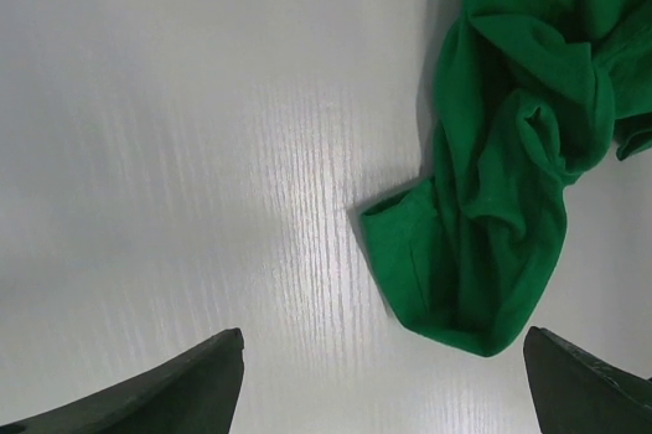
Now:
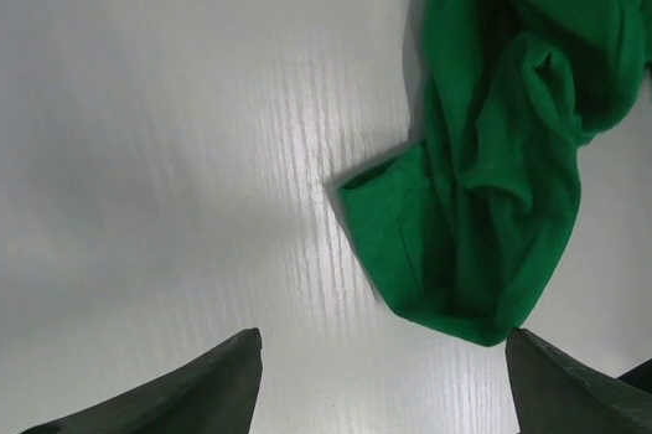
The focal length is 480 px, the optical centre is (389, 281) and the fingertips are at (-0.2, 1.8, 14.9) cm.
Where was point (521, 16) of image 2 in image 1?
[515, 76]
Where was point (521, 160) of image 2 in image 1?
[515, 194]
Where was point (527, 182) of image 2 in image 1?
[521, 213]
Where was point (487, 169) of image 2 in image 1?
[487, 201]
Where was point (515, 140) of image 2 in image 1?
[510, 177]
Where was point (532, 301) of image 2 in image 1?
[525, 316]
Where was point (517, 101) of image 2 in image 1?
[512, 144]
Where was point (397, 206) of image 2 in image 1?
[409, 232]
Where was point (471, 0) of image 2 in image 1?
[475, 61]
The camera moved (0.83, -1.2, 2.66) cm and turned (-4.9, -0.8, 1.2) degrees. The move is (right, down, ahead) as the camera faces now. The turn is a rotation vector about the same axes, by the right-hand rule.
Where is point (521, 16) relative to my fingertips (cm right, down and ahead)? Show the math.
Same point in image 1: (515, 76)
Lens distortion: small
Corrected for the turn = (515, 76) rotated by (4.9, 0.8, -1.2) degrees = (523, 22)
Parallax in y = 22 − 16 = 6 px, too small to triangulate
Depth ≈ 17.4 cm
Right of the camera = (x − centre x) × depth / focal length = (521 − 389) × 17.4 / 480 = 4.8 cm
Down from the camera = (y − centre y) × depth / focal length = (16 − 281) × 17.4 / 480 = -9.6 cm
Offset = (right, down, depth) − fingertips = (4.8, -9.6, 17.4) − (-0.2, 1.8, 14.9) = (5.0, -11.4, 2.5) cm
Between the fingers? no
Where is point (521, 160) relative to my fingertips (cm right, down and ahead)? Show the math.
Same point in image 1: (515, 194)
Lens distortion: small
Corrected for the turn = (515, 194) rotated by (4.9, 0.8, -1.2) degrees = (522, 148)
Parallax in y = 148 − 160 = -12 px
Pixels from centre = 148 − 281 = -133 px
Depth = (focal length × move down − pixels from centre × move ahead) / parallax = (480 × (-1.2) − (-133) × 2.66) / (-12) = (-576 − (-353.78)) / (-12) = -222.22 / (-12) = 18.5 cm
Right of the camera = (x − centre x) × depth / focal length = (521 − 389) × 18.5 / 480 = 5.1 cm
Down from the camera = (y − centre y) × depth / focal length = (160 − 281) × 18.5 / 480 = -4.7 cm
Offset = (right, down, depth) − fingertips = (5.1, -4.7, 18.5) − (-0.2, 1.8, 14.9) = (5.3, -6.5, 3.6) cm
Between the fingers? no
